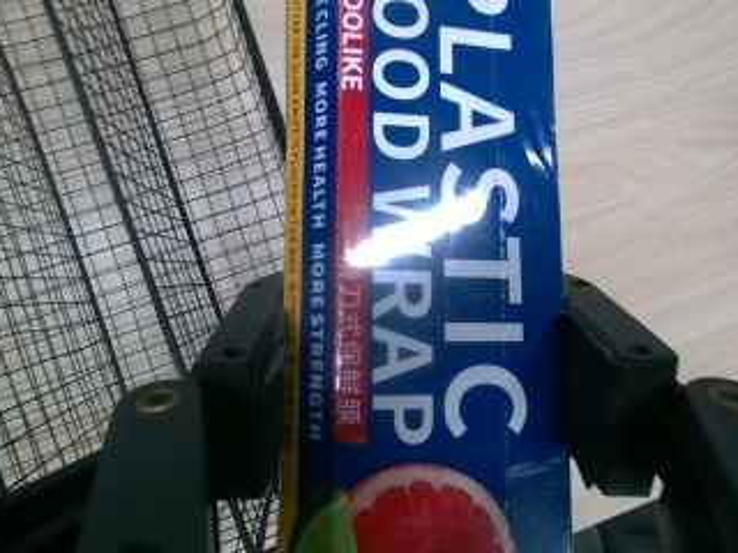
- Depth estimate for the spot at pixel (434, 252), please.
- Roughly 0.079 meters.
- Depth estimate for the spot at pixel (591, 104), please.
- Roughly 0.377 meters.
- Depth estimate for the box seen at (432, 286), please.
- Roughly 0.077 meters.
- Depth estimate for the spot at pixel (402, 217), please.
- Roughly 0.078 meters.
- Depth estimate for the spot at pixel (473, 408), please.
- Roughly 0.076 meters.
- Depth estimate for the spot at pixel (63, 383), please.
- Roughly 0.327 meters.
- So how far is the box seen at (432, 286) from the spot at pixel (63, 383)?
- Roughly 0.334 meters.
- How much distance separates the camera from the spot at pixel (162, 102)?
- Roughly 0.334 meters.
